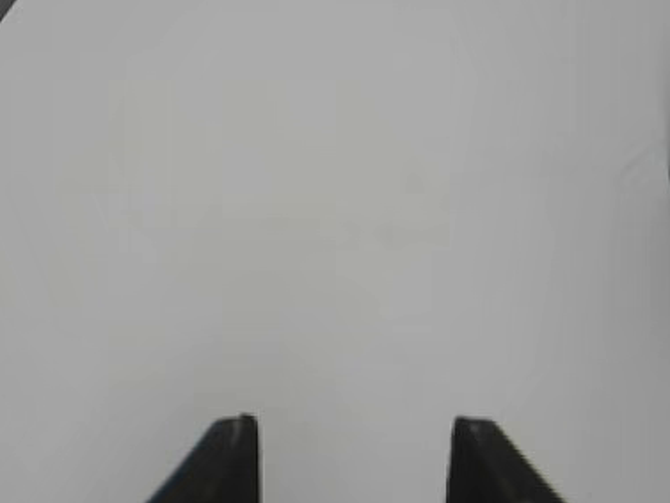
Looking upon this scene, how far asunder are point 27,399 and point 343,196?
0.199m

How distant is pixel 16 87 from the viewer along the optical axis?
52.4 centimetres

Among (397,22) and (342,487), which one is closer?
(342,487)

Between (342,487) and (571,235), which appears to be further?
(571,235)

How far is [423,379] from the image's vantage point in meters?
0.406

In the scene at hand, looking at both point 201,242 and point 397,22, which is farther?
point 397,22

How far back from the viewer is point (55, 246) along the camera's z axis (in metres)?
0.441

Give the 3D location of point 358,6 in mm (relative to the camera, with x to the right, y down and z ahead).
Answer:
(17, -175, 625)

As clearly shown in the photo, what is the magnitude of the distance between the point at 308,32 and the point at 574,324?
280 millimetres

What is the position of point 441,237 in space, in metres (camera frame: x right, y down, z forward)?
(0.058, -0.008, 0.472)

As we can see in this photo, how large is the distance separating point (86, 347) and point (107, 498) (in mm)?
77

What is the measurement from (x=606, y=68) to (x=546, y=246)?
0.190 meters

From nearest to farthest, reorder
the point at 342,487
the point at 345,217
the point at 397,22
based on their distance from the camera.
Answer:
the point at 342,487 → the point at 345,217 → the point at 397,22

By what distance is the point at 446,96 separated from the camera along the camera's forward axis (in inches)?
22.08

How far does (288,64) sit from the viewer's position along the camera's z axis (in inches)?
22.37

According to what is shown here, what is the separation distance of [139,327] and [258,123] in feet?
0.544

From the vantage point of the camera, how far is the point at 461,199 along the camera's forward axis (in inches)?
19.45

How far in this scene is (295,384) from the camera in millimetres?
398

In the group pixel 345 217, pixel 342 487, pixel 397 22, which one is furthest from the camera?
pixel 397 22

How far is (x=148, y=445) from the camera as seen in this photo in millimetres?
370

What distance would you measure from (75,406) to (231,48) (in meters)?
0.281

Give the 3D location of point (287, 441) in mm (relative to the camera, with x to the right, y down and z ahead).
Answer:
(-21, 82, 377)

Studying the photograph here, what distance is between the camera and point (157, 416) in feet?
1.245
